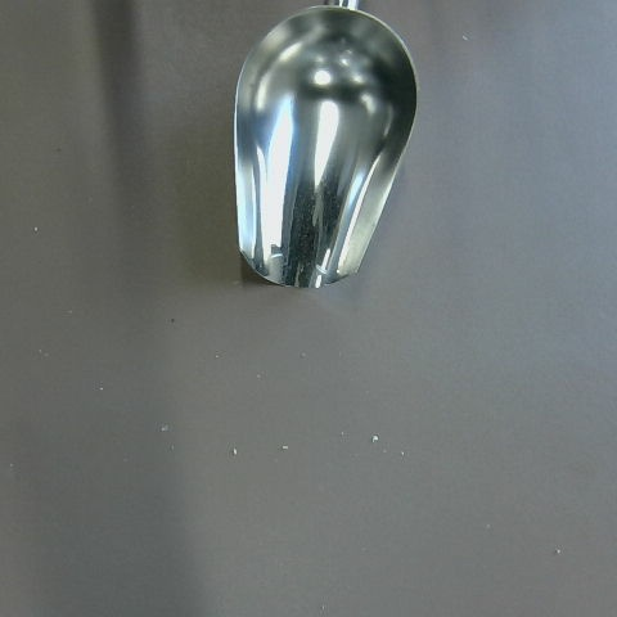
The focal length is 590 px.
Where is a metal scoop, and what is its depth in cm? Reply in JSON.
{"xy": [327, 90], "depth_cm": 32.6}
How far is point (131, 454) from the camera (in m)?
0.340
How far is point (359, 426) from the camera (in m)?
0.340
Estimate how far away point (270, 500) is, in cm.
33.8
